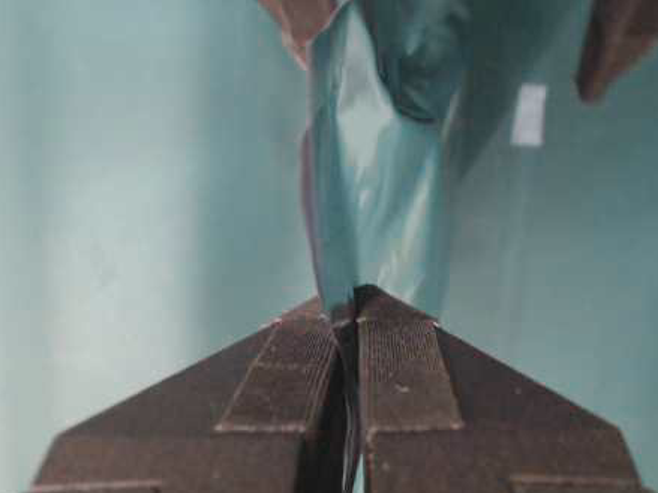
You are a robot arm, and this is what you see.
How far is the spot at (2, 372) from me, looking through this camera?
[a] 1.065 m
[b] 0.495 m
[c] 0.338 m
[d] 0.726 m
c
camera to the spot at (459, 72) distance pls
[a] 0.291 m
[b] 0.163 m
[c] 0.523 m
a
Give the 3D distance separating the spot at (200, 352) and the spot at (149, 99).
[a] 0.088 m
[b] 0.042 m
a
What's the z-distance of the spot at (606, 262) from the camera?
[a] 0.316 m
[b] 0.191 m
a
Which has the larger depth value, the spot at (499, 42) or the spot at (200, 352)?
[a] the spot at (200, 352)
[b] the spot at (499, 42)
a
